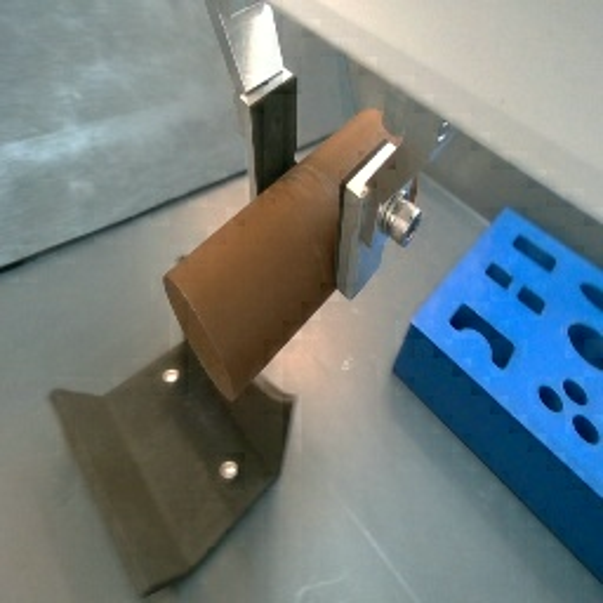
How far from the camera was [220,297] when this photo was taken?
0.12 m

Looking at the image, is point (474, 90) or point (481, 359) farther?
point (481, 359)

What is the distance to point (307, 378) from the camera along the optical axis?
322 mm

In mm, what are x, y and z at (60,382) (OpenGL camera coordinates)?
(-182, -47, -283)

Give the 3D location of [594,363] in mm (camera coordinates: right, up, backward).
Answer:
(280, -44, -340)

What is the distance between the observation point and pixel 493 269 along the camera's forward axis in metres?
0.37

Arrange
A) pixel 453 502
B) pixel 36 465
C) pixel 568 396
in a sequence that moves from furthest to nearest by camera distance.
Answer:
1. pixel 568 396
2. pixel 453 502
3. pixel 36 465

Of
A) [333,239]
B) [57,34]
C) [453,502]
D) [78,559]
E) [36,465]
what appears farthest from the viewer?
[57,34]

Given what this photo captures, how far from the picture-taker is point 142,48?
0.42m

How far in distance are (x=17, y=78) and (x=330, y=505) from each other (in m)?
0.40

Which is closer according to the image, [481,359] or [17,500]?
[17,500]

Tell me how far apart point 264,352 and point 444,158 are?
499mm

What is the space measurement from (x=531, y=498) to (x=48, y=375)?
0.38 metres

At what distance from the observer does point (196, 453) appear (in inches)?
10.29

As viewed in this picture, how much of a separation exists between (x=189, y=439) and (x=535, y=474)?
0.840 ft

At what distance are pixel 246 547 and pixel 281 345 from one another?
15.4 cm

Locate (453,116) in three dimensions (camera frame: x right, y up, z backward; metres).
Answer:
(0.031, 0.027, -0.071)

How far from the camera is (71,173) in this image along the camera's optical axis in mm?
365

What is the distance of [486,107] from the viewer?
66 millimetres

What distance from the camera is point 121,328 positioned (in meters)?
0.32

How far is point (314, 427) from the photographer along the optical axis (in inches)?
11.64

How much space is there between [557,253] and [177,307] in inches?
16.76
